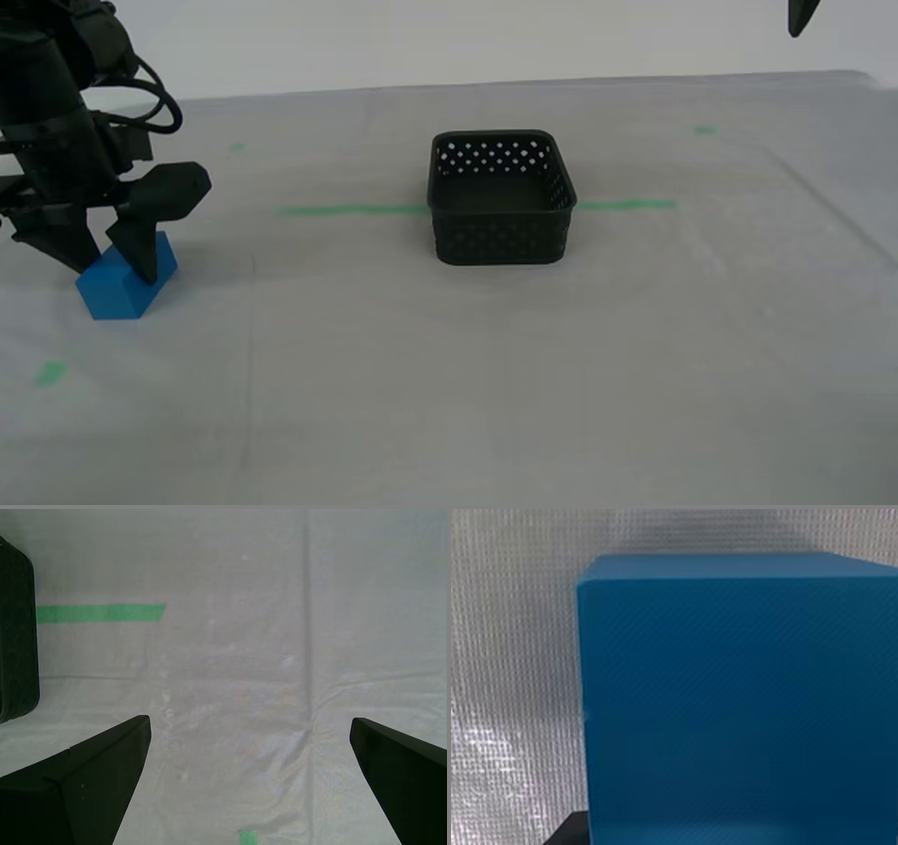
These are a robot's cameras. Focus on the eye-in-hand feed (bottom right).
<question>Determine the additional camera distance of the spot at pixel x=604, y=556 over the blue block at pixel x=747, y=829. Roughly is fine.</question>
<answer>32 mm</answer>
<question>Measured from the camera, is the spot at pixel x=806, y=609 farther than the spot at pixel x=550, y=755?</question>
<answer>no</answer>
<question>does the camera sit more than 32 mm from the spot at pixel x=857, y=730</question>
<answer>yes</answer>
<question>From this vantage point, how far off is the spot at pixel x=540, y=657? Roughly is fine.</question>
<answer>116 mm</answer>
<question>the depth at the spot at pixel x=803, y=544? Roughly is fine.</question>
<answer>113 mm</answer>
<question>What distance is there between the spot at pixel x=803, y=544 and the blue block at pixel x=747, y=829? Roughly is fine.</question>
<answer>57 mm</answer>
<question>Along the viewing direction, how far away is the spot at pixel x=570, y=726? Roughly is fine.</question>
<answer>119 mm</answer>
